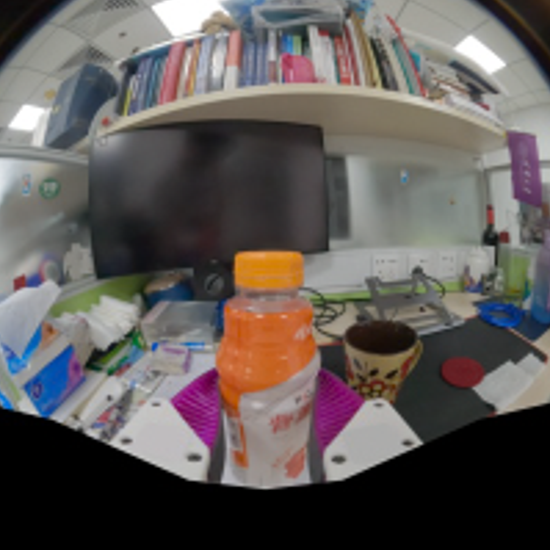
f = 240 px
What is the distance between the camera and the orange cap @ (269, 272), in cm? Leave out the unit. 10.1
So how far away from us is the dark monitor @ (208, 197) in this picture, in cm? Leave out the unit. 47.9
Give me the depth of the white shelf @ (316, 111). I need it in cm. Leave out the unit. 42.6
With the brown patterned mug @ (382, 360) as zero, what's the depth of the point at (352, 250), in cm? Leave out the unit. 41.6
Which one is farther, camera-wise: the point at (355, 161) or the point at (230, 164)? point at (355, 161)
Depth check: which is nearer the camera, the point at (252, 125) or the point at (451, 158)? point at (252, 125)
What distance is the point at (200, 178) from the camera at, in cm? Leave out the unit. 46.4
